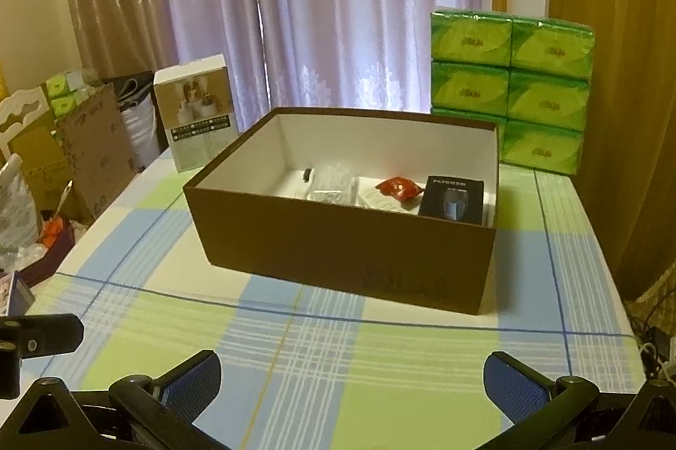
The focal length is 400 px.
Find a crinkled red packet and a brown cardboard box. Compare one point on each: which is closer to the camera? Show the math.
Crinkled red packet: pixel (400, 187), depth ≈ 55.4 cm
Brown cardboard box: pixel (408, 258), depth ≈ 38.6 cm
Depths: 38.6 < 55.4
Closer: brown cardboard box
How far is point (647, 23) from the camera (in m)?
0.485
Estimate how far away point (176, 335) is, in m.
0.419
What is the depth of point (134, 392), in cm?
7.9
